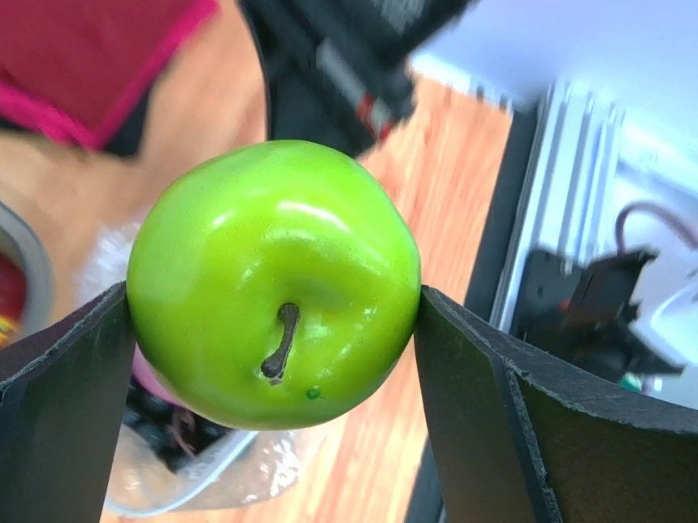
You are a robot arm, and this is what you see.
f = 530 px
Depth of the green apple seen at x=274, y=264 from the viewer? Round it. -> Maybe 0.12 metres.
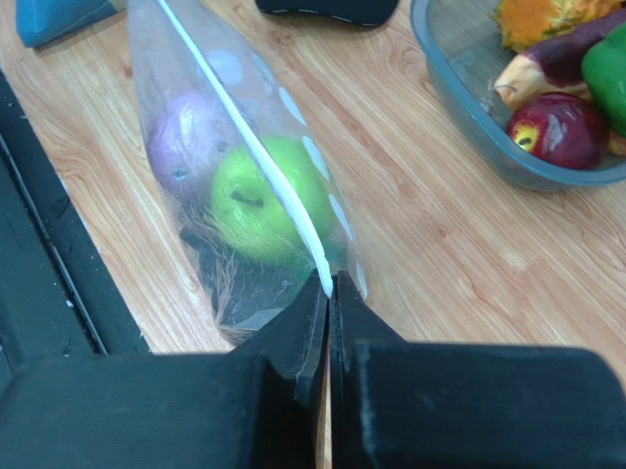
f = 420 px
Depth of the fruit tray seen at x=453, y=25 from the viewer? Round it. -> Maybe 0.46 metres.
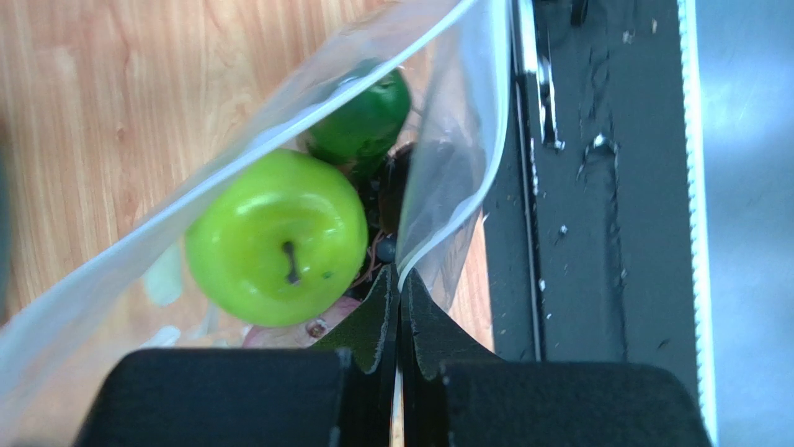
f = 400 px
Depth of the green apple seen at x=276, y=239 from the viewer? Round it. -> Maybe 0.16 metres.
